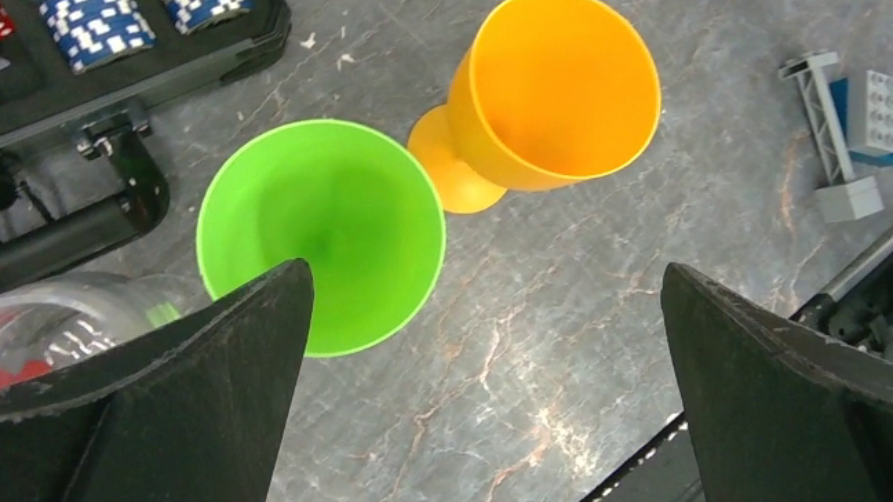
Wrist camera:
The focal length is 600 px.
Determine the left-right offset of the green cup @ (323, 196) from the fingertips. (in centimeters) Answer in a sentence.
The lateral shift required before the jaws line up with the green cup @ (323, 196) is 8.1 centimeters left.

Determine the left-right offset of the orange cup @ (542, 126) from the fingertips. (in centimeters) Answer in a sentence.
The lateral shift required before the jaws line up with the orange cup @ (542, 126) is 2.8 centimeters right.

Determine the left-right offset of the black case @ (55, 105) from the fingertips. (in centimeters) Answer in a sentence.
The lateral shift required before the jaws line up with the black case @ (55, 105) is 20.7 centimeters left.

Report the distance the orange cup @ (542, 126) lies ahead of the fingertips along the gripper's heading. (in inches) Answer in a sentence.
Along the gripper's pointing direction, the orange cup @ (542, 126) lies ahead of the fingertips by 6.3 inches.

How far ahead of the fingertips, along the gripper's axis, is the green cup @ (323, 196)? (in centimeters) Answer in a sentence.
Ignoring sideways offset, the green cup @ (323, 196) is ahead of the fingertips along the tool axis by 10.5 centimeters.

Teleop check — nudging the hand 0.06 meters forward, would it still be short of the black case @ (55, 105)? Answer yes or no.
yes

